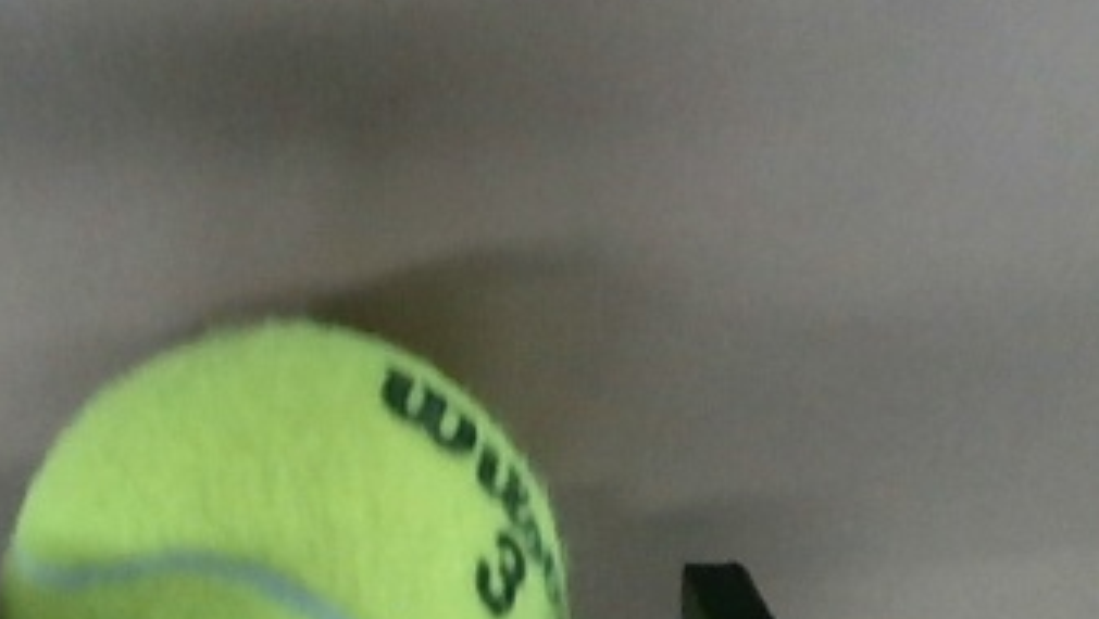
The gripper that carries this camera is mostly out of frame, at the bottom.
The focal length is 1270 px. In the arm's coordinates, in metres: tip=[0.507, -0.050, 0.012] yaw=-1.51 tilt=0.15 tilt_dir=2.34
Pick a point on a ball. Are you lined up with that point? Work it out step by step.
Ball: pixel (288, 617)
Going straight down, the gripper lands at: (336, 597)
Gap right in the image ~ 0.002 m
Gap up in the image ~ 0.022 m
Image right, in the arm's axes = (cos(yaw), sin(yaw)) = (cos(-1.51), sin(-1.51)) = (0.061, -0.998)
Image up, in the arm's axes = (-sin(yaw), cos(yaw)) = (0.998, 0.061)
Move = gap right * image right + gap up * image up = 0.002 * (0.061, -0.998) + 0.022 * (0.998, 0.061) = (0.022, -0.001) m
Target = tip + move = (0.507, -0.050) + (0.022, -0.001) = (0.529, -0.051) m
Length of the move = sqrt(0.022**2 + (-0.001)**2) = 0.022 m
Lined up (within 0.02 m)? 0.022 >= 0.02, so no
